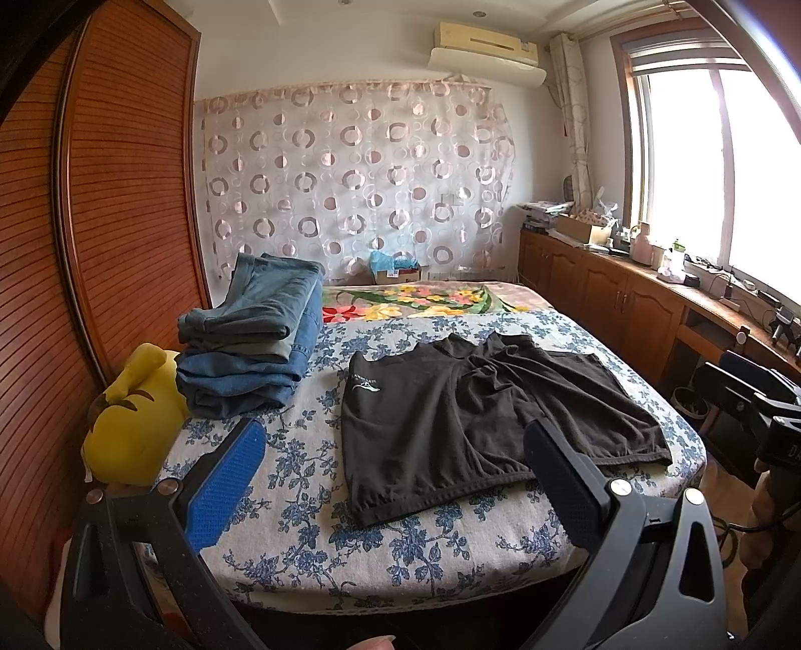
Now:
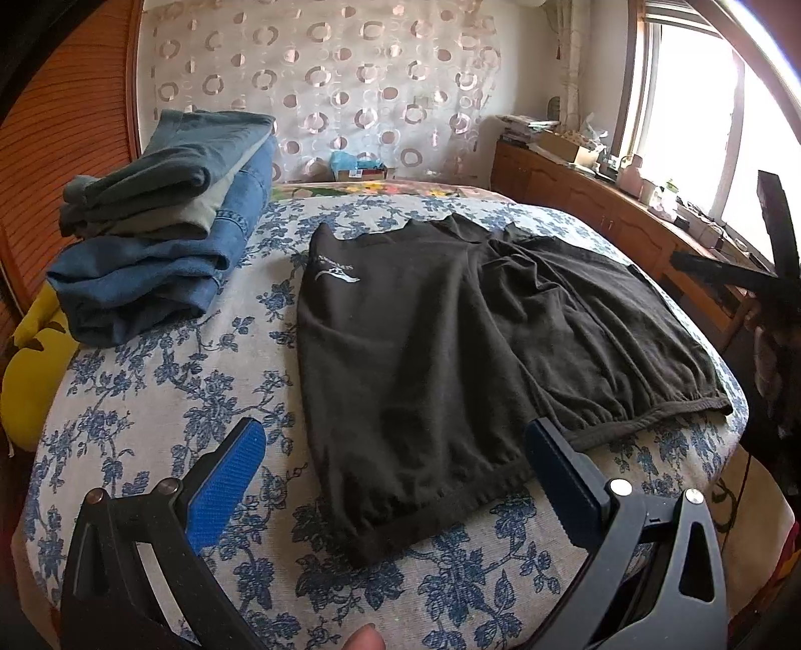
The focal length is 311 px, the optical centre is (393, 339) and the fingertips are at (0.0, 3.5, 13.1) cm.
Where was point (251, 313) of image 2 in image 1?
[313, 408]
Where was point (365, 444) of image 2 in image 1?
[371, 473]
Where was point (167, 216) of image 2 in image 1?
[263, 348]
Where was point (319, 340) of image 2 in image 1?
[353, 424]
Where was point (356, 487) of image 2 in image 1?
[363, 489]
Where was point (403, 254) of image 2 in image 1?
[410, 370]
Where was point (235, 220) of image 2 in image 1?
[302, 351]
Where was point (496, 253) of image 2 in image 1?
[473, 365]
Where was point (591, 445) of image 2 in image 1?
[503, 483]
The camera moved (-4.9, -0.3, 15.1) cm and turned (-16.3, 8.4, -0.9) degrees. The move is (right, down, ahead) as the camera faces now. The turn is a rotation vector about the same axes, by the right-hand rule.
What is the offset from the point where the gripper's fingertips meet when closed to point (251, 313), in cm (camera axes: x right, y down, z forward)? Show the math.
In image 1: (313, 408)
Lens distortion: too large to triangulate
Depth ≈ 20.9 cm
Right of the camera ≈ -10.3 cm
Down from the camera ≈ -1.9 cm
Offset = (right, down, depth) − fingertips = (-10.3, -1.9, 20.9) − (0.0, 3.5, 13.1) = (-10.3, -5.4, 7.8) cm
Between the fingers? no
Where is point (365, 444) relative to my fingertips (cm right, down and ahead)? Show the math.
In image 1: (371, 473)
Lens distortion: too large to triangulate
Depth ≈ 13.7 cm
Right of the camera ≈ -1.3 cm
Down from the camera ≈ 4.9 cm
Offset = (right, down, depth) − fingertips = (-1.3, 4.9, 13.7) − (0.0, 3.5, 13.1) = (-1.3, 1.4, 0.6) cm
Between the fingers? maybe
